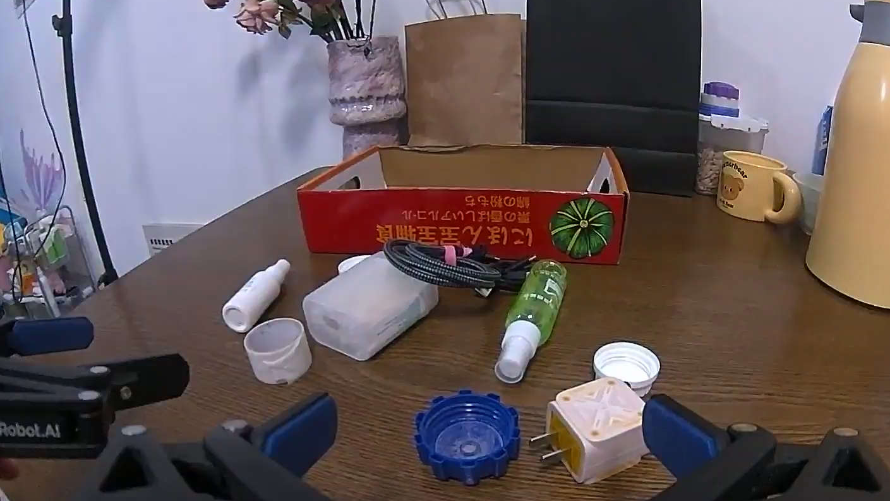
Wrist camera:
Is the blue cap at [469, 435] slimmer than 7cm? Format: JSON -> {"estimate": true}
Vertically in the frame, which direction is the blue cap at [469, 435] from the red box at [465, 222]: down or up? Format: JSON -> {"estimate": "down"}
Imagine the robot picked up the red box at [465, 222] and placed it at the blue cap at [469, 435]. Would it have moved the object closer to the camera or farther from the camera? Format: JSON -> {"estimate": "closer"}
